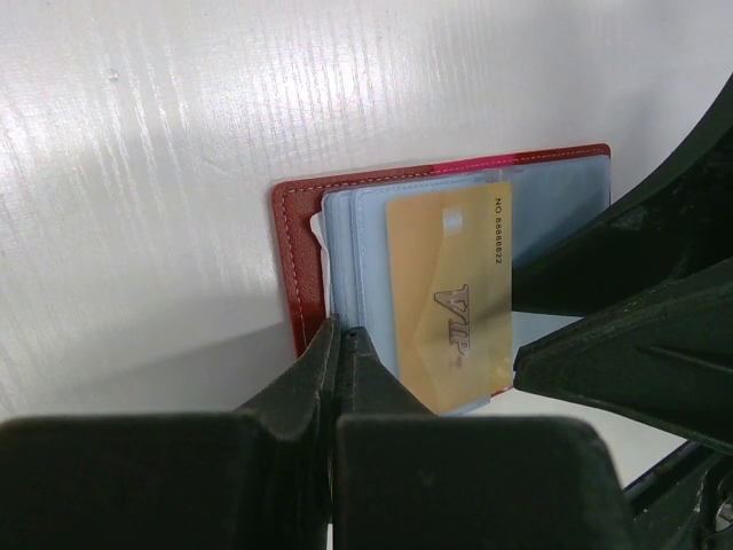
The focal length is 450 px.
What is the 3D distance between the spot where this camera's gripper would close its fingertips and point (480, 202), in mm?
66

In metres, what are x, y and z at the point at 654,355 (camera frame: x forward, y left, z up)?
(0.125, -0.080, -0.021)

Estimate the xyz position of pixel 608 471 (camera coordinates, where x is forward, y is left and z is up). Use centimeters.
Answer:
(3.1, -1.7, -1.3)

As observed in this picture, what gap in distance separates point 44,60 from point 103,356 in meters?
0.076

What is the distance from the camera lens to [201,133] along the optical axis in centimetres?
12.5

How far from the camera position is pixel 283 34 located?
0.131 meters

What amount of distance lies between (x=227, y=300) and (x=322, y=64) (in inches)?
3.09

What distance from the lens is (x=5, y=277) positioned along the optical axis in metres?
0.111

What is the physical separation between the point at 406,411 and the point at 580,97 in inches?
6.90

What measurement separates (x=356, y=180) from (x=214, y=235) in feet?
0.161

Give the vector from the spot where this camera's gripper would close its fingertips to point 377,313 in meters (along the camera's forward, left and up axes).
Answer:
(0.001, -0.009, 0.008)

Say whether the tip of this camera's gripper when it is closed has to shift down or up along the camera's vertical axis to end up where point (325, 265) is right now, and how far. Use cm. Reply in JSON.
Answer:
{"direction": "up", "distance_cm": 2.4}

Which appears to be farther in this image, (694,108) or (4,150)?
(694,108)

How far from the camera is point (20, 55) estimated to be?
0.104 m

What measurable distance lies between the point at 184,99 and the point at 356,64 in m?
0.054

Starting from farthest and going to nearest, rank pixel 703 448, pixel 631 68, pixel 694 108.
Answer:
1. pixel 703 448
2. pixel 694 108
3. pixel 631 68

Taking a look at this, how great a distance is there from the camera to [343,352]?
11.6 cm

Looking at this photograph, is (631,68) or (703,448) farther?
(703,448)

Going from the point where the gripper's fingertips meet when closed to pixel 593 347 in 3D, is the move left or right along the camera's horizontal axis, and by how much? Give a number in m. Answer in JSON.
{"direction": "right", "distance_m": 0.071}

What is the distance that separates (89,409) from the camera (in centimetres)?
12.5

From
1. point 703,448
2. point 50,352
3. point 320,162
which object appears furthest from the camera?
point 703,448

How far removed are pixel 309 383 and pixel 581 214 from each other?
0.515ft

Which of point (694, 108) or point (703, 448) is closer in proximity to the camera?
point (694, 108)

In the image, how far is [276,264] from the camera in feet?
0.468

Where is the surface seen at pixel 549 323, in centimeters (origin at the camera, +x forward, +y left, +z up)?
(19.9, -8.0, -1.9)

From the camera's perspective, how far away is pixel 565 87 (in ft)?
0.614

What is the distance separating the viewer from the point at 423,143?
0.524ft
